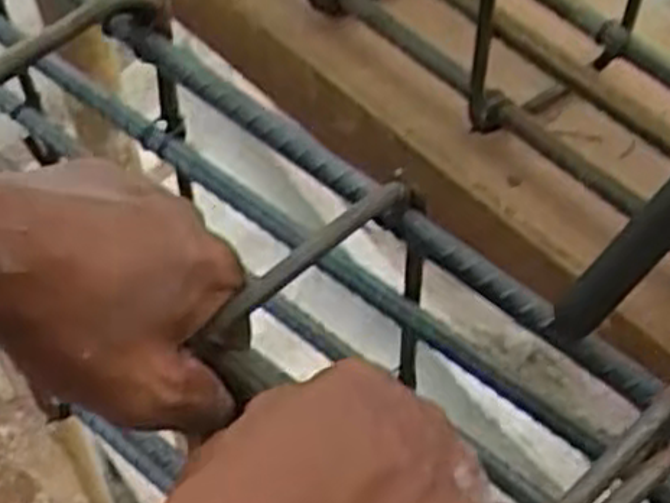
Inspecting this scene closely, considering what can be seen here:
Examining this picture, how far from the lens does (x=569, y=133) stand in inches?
22.90

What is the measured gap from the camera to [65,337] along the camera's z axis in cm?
32.1

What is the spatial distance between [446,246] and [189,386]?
0.339 feet

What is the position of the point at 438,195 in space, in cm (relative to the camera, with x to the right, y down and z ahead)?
(5.3, -2.8, 55.4)

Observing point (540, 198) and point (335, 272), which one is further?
point (540, 198)

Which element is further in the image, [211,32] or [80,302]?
[211,32]

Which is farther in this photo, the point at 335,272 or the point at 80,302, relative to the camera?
the point at 335,272

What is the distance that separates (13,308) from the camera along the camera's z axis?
0.312 metres

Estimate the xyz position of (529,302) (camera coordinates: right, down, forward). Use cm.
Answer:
(6.6, 1.8, 36.9)

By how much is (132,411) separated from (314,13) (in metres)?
0.354

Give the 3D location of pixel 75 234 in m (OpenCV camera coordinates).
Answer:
(-0.077, -0.005, 0.323)

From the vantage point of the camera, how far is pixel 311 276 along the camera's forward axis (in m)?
0.586

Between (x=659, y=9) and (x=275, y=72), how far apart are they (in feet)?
0.764

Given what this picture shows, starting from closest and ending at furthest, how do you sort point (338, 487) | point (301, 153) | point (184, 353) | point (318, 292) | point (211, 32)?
point (338, 487), point (184, 353), point (301, 153), point (318, 292), point (211, 32)

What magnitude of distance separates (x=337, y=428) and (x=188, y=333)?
7.6 centimetres

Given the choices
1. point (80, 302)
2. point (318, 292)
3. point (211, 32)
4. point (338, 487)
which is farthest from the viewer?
point (211, 32)

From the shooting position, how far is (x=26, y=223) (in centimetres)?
31.2

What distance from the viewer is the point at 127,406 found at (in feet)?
1.087

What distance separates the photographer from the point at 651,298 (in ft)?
1.640

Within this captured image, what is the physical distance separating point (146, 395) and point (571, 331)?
0.141 metres

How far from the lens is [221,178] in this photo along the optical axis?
0.490 m

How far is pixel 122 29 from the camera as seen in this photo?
0.439m
